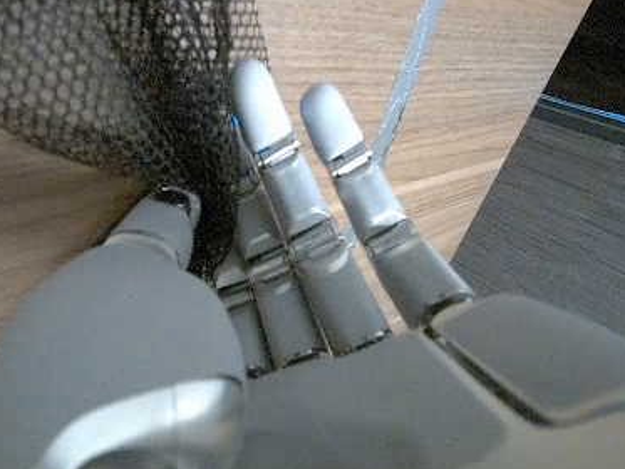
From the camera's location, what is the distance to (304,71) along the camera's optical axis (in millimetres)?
158

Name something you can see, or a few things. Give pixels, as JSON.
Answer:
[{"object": "netting", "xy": [46, 54]}]

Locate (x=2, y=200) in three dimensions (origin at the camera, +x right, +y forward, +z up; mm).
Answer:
(-96, 98, 10)

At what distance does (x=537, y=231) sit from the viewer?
5.189 ft

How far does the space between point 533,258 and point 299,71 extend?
1.65 meters

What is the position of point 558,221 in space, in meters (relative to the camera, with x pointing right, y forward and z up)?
(0.808, 1.532, 0.029)

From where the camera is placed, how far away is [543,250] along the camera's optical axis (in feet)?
5.15

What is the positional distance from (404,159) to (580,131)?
4.724ft

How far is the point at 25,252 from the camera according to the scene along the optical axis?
0.352 feet

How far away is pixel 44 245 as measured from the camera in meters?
0.11

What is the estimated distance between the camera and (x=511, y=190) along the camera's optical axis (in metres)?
1.62

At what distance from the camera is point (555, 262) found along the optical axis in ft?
5.09

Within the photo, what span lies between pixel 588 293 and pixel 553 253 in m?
0.15

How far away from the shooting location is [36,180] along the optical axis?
10.2cm

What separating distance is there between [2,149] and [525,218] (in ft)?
5.64
